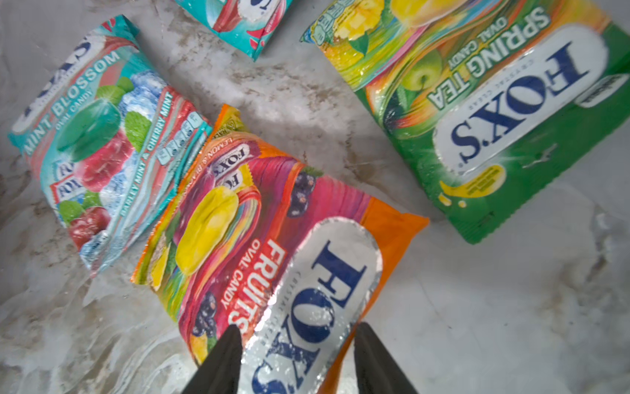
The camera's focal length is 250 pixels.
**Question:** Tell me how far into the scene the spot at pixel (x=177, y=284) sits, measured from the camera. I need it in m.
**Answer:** 0.133 metres

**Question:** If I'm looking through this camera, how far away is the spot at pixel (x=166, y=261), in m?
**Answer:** 0.143 metres

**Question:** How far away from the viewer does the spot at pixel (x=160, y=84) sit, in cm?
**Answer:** 17.0 centimetres

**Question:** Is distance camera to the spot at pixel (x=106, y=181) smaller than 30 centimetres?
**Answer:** yes

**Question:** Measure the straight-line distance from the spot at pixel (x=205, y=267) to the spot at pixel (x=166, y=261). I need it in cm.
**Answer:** 3.8 centimetres

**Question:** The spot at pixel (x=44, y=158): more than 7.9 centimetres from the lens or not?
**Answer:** yes

